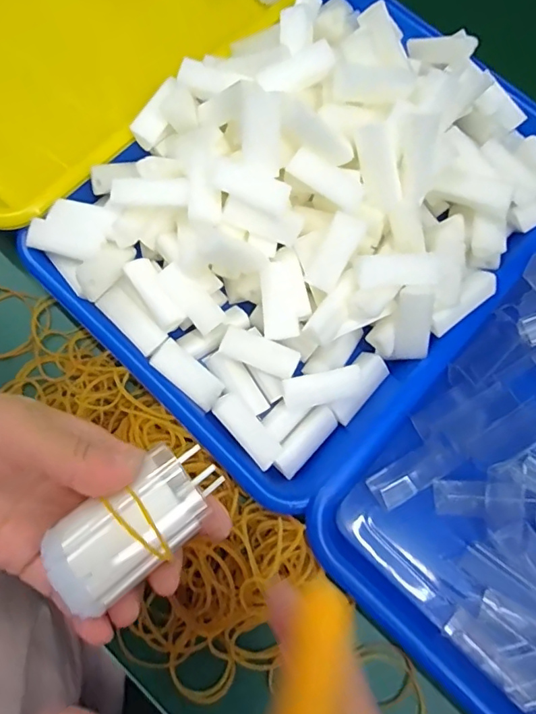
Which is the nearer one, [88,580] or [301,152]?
[88,580]

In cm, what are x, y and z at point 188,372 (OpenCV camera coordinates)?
(-4.8, 0.8, 29.8)

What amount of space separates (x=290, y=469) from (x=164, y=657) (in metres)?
0.121

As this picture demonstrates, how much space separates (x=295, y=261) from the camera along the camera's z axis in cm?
30.1

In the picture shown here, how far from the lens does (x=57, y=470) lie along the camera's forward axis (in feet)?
0.632

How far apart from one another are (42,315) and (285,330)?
0.160 meters

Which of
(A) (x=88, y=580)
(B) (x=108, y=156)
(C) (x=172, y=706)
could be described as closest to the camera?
(A) (x=88, y=580)

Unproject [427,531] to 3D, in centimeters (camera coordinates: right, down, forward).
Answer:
(9.2, 10.1, 31.5)

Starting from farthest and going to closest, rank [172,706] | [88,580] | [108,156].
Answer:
[108,156]
[172,706]
[88,580]

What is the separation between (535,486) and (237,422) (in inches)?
6.76

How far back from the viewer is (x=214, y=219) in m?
0.282

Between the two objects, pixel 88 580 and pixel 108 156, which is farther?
pixel 108 156

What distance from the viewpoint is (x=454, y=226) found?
31.4cm

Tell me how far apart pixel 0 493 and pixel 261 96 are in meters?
0.234

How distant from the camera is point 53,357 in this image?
308mm

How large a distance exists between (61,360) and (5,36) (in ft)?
1.025

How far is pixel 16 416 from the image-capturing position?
0.201 meters

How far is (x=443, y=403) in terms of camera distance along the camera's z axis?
1.046ft

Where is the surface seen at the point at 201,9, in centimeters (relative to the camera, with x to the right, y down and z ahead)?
(-5.9, -31.1, 42.2)

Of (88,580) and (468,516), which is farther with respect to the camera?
(468,516)

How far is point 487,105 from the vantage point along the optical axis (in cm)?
34.7

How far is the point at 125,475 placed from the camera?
0.635 ft

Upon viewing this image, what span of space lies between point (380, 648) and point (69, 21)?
1.734ft
